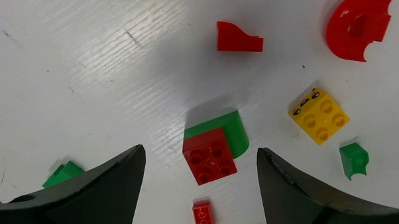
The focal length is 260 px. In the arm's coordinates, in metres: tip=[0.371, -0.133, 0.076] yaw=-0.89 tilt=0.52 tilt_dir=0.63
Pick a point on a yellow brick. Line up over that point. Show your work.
Yellow brick: pixel (319, 114)
Going straight down, the gripper lands at: (201, 112)
Offset right in the picture ~ 0.091 m
Offset up in the picture ~ 0.004 m
Picture right, in the arm's axes = (cos(yaw), sin(yaw)) = (cos(-0.89), sin(-0.89)) = (0.629, -0.777)
Picture up, in the arm's axes = (-sin(yaw), cos(yaw)) = (0.777, 0.629)
Move = offset right * picture right + offset up * picture up = 0.091 * (0.629, -0.777) + 0.004 * (0.777, 0.629) = (0.060, -0.068) m
New position = tip + move = (0.371, -0.133) + (0.060, -0.068) = (0.431, -0.201) m
Length of the move = sqrt(0.060**2 + (-0.068)**2) = 0.091 m
Already lined up (within 0.02 m)? 0.091 >= 0.02, so no
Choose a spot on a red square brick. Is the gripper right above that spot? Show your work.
Red square brick: pixel (210, 156)
Going straight down, the gripper lands at: (201, 112)
Offset right in the picture ~ 0.007 m
Offset up in the picture ~ -0.021 m
Picture right, in the arm's axes = (cos(yaw), sin(yaw)) = (cos(-0.89), sin(-0.89)) = (0.629, -0.777)
Picture up, in the arm's axes = (-sin(yaw), cos(yaw)) = (0.777, 0.629)
Move = offset right * picture right + offset up * picture up = 0.007 * (0.629, -0.777) + (-0.021) * (0.777, 0.629) = (-0.012, -0.019) m
New position = tip + move = (0.371, -0.133) + (-0.012, -0.019) = (0.359, -0.152) m
Length of the move = sqrt((-0.012)**2 + (-0.019)**2) = 0.022 m
Lined up (within 0.02 m)? 0.022 >= 0.02, so no
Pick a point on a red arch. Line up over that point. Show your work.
Red arch: pixel (361, 22)
Going straight down, the gripper lands at: (201, 112)
Offset right in the picture ~ 0.110 m
Offset up in the picture ~ 0.071 m
Picture right, in the arm's axes = (cos(yaw), sin(yaw)) = (cos(-0.89), sin(-0.89)) = (0.629, -0.777)
Picture up, in the arm's axes = (-sin(yaw), cos(yaw)) = (0.777, 0.629)
Move = offset right * picture right + offset up * picture up = 0.110 * (0.629, -0.777) + 0.071 * (0.777, 0.629) = (0.124, -0.041) m
New position = tip + move = (0.371, -0.133) + (0.124, -0.041) = (0.495, -0.174) m
Length of the move = sqrt(0.124**2 + (-0.041)**2) = 0.131 m
Already lined up (within 0.02 m)? 0.131 >= 0.02, so no
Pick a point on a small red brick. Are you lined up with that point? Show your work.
Small red brick: pixel (203, 220)
Going straight down, the gripper lands at: (201, 112)
Offset right in the picture ~ 0.002 m
Offset up in the picture ~ -0.104 m
Picture right, in the arm's axes = (cos(yaw), sin(yaw)) = (cos(-0.89), sin(-0.89)) = (0.629, -0.777)
Picture up, in the arm's axes = (-sin(yaw), cos(yaw)) = (0.777, 0.629)
Move = offset right * picture right + offset up * picture up = 0.002 * (0.629, -0.777) + (-0.104) * (0.777, 0.629) = (-0.080, -0.067) m
New position = tip + move = (0.371, -0.133) + (-0.080, -0.067) = (0.291, -0.200) m
Length of the move = sqrt((-0.080)**2 + (-0.067)**2) = 0.104 m
Lined up (within 0.02 m)? 0.104 >= 0.02, so no
